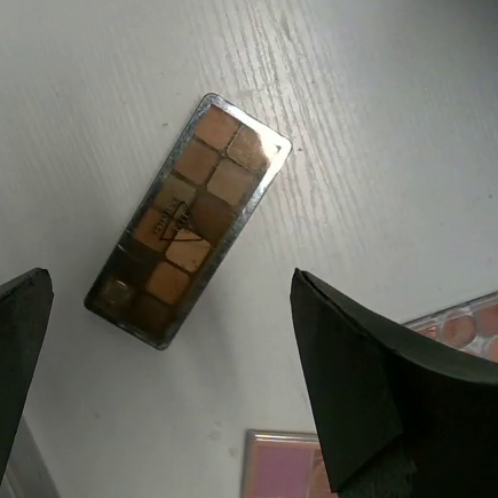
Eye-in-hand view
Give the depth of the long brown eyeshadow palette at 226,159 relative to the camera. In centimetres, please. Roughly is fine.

Around 23 cm.

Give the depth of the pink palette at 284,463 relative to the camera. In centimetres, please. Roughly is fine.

Around 26 cm.

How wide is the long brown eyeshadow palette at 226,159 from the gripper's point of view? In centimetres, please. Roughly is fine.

Around 5 cm.

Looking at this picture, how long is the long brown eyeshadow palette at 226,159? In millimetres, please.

Around 131 mm.

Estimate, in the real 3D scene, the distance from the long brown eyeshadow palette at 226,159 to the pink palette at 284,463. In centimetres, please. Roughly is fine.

Around 18 cm.

